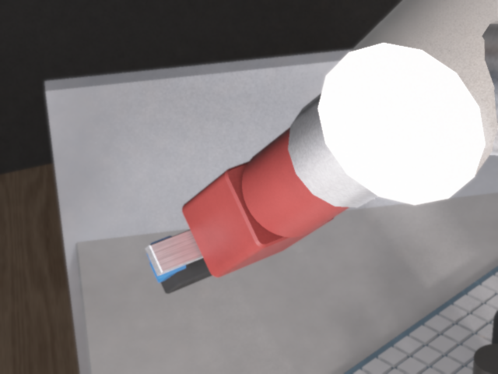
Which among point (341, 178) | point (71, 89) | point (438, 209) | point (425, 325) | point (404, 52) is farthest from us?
point (438, 209)

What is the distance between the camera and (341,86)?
464mm

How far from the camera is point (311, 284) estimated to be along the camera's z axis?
1.150 metres

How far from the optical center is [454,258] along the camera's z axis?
1.178 metres

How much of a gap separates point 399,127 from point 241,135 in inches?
28.93

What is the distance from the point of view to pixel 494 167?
1256 mm

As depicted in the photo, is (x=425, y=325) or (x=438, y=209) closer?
(x=425, y=325)

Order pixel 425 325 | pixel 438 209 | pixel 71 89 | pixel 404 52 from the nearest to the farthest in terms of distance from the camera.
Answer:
pixel 404 52, pixel 425 325, pixel 71 89, pixel 438 209

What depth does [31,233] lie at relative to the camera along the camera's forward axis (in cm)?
289.3

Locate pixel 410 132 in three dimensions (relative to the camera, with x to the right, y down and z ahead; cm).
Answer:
(5.6, -1.9, 46.0)

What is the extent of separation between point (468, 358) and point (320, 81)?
29.1 cm

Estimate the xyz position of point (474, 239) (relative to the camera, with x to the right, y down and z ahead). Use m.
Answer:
(0.203, 0.047, 1.202)

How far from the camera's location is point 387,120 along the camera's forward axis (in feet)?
1.515

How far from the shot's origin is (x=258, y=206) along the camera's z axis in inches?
22.37

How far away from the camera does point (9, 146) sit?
3090 millimetres

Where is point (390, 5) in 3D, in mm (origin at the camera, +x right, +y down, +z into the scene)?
(350, -448, 3305)

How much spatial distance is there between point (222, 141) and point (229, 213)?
0.609 meters

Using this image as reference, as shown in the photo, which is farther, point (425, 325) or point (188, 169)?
point (188, 169)

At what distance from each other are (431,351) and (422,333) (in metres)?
0.023

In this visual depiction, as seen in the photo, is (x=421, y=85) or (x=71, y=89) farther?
(x=71, y=89)

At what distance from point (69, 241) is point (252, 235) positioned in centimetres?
66.3

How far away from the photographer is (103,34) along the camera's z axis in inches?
119.98

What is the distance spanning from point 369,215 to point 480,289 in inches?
6.62
